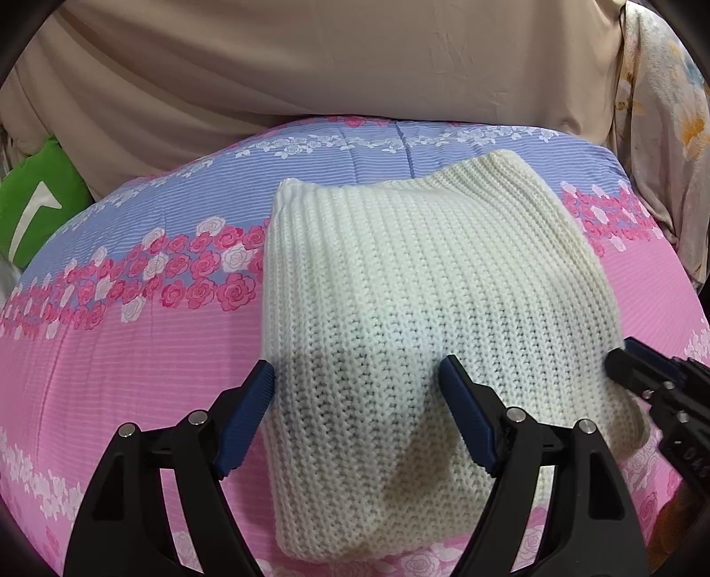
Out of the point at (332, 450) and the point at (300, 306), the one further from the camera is the point at (300, 306).
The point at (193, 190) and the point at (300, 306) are 290 mm apart.
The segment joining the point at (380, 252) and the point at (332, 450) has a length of 97 mm.
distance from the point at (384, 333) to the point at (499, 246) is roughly 88 mm
